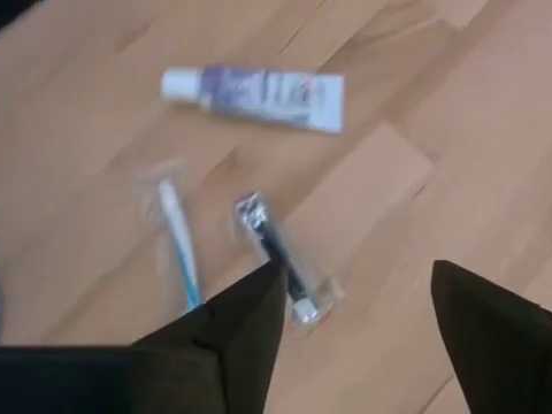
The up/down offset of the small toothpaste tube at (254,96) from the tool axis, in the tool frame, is 4.2 centimeters up.
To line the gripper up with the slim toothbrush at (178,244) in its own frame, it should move 9.7 centimeters to the left and 3.7 centimeters down.
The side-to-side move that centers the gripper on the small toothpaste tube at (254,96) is 5.5 centimeters to the left.
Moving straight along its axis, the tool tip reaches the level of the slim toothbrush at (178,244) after 9.4 centimeters.
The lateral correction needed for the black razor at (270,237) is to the left.
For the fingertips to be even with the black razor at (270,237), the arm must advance 10.0 centimeters.
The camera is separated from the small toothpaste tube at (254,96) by 21.4 centimeters.
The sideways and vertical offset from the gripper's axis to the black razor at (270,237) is 4.6 centimeters to the left and 3.5 centimeters down.
